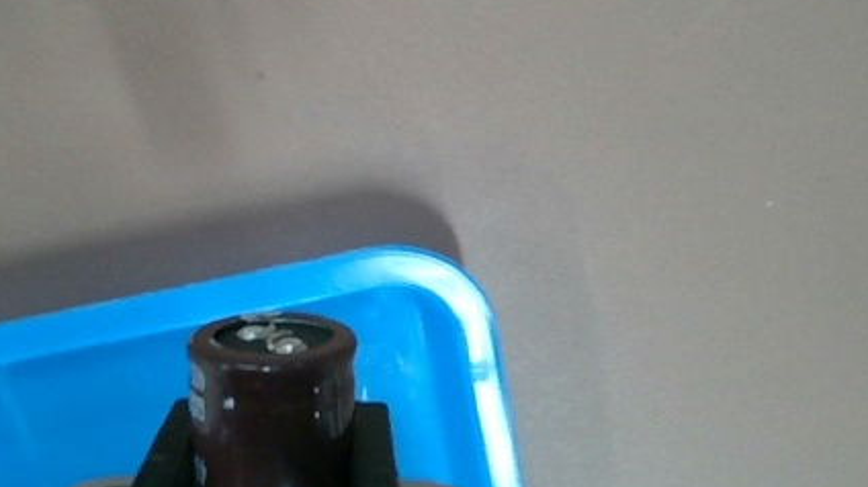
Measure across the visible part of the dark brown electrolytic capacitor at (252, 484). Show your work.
Real size ≈ 2.6 cm
Opposite edges: (197, 484), (351, 484)
Apparent size = 351 − 197 = 154 px
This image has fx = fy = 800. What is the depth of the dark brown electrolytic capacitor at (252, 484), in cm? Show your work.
Depth = focal length × real size ÷ apparent size = 800 × 2.6 ÷ 154 = 13.5 cm
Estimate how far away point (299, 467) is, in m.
0.129
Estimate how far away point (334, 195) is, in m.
0.292
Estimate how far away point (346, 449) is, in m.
0.136
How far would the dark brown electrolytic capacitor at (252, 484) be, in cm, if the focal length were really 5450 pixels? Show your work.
Depth = focal length × real size ÷ apparent size = 5450 × 2.6 ÷ 154 = 92.0 cm
